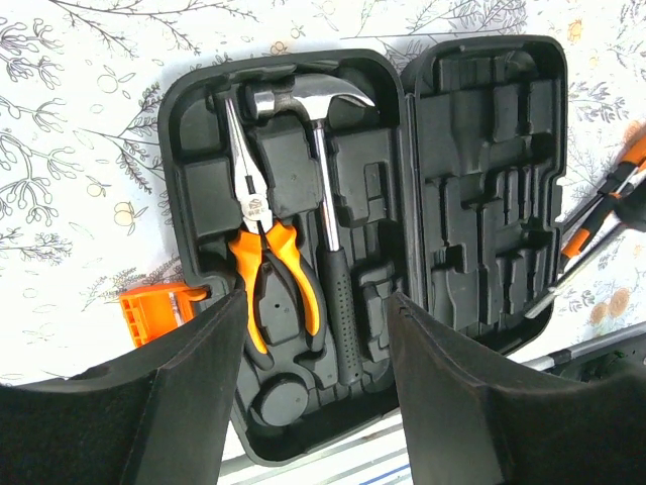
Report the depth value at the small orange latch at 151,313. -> About 0.225 m
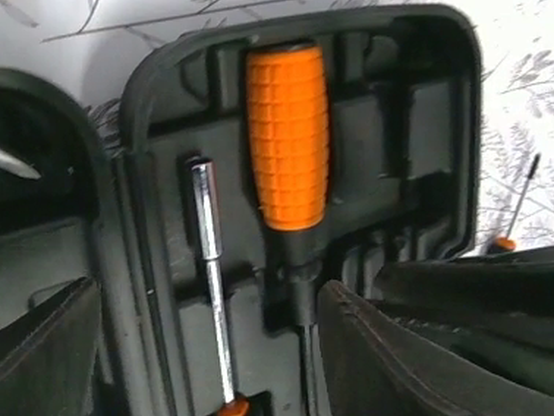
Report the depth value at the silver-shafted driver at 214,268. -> About 0.195 m
